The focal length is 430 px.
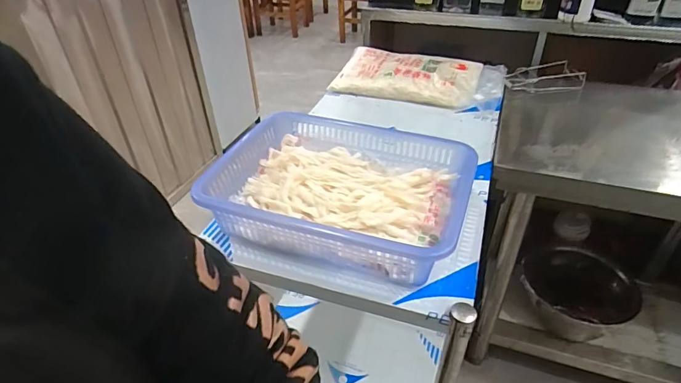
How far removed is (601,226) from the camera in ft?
4.91

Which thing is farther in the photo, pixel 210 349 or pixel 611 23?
pixel 611 23

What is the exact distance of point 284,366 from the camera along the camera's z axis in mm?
300

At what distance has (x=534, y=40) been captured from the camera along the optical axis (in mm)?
1167

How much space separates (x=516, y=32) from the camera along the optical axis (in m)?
1.17

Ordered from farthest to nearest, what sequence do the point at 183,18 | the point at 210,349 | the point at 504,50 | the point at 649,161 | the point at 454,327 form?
the point at 183,18, the point at 504,50, the point at 649,161, the point at 454,327, the point at 210,349

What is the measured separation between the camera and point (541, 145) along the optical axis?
88.7 cm

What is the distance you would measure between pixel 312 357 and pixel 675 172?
0.83 m

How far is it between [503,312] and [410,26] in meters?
0.89

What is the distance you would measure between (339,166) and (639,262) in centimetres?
127.6

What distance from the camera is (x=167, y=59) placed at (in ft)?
5.86

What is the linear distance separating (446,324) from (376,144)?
0.35m

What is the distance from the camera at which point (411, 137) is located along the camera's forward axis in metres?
0.77

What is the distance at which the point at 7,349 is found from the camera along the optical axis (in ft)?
0.49

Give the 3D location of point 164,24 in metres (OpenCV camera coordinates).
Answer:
(-0.735, -0.696, 1.792)

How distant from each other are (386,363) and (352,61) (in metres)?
0.78

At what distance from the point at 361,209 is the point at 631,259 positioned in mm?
1275

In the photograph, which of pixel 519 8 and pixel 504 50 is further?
pixel 504 50

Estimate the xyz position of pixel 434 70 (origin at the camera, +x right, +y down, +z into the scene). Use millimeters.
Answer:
(252, -324, 1149)

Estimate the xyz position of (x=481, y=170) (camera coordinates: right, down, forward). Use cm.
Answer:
(28.0, -4.2, 85.3)

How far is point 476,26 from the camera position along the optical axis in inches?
47.38

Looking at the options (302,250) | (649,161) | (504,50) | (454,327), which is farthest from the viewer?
(504,50)

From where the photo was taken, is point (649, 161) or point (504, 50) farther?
point (504, 50)
